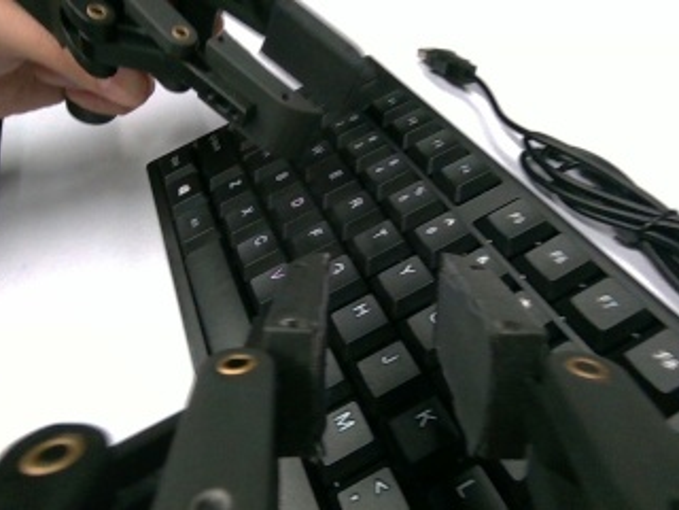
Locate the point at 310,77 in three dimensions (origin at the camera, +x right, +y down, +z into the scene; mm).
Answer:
(-12, -72, 186)

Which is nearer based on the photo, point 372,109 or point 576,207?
point 576,207

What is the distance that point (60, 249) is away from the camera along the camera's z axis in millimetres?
225

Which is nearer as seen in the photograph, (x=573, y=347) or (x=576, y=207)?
(x=573, y=347)

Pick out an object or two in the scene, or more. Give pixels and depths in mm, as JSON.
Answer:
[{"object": "plug", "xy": [444, 62], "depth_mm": 237}]

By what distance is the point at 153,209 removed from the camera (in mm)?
227

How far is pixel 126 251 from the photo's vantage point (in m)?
0.21

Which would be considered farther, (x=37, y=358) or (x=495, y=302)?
(x=37, y=358)

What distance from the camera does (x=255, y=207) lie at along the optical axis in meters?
0.19

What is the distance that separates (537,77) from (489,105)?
0.03 m

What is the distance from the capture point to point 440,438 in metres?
0.12

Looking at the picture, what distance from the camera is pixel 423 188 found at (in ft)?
0.55

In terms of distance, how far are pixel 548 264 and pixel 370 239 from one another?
57mm

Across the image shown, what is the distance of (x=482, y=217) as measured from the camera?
0.16 metres

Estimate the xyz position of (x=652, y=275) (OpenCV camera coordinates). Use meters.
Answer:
(0.103, 0.007, 0.151)

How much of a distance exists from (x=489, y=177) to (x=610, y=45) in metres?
0.13

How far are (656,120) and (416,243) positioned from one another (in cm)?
12.5

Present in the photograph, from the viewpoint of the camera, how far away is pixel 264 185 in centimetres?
19.2
